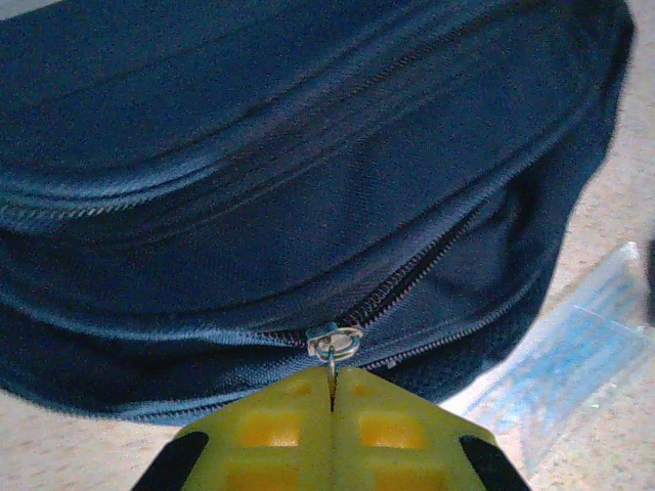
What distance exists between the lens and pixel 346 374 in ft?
0.28

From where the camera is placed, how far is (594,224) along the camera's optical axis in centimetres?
27.9

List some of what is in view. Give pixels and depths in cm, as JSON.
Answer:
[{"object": "packet", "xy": [573, 358], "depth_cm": 27.0}]

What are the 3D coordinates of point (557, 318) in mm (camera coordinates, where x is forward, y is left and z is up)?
(266, -155, -50)

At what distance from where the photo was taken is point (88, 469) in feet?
0.58

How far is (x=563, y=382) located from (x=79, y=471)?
0.933 feet

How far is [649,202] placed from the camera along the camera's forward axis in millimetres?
298

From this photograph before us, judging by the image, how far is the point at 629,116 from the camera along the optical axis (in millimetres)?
293

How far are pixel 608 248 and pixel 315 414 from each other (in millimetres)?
297

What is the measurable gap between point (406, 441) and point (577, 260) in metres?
0.26

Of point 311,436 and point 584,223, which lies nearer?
point 311,436

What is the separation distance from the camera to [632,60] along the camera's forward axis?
0.967 feet

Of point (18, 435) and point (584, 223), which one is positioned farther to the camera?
point (584, 223)

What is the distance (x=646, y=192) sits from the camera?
0.30 meters

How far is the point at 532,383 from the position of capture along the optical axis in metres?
0.26

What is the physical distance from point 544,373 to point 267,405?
0.25 meters

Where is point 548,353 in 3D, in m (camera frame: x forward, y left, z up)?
(0.262, -0.147, -0.072)

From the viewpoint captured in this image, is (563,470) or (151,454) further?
(563,470)
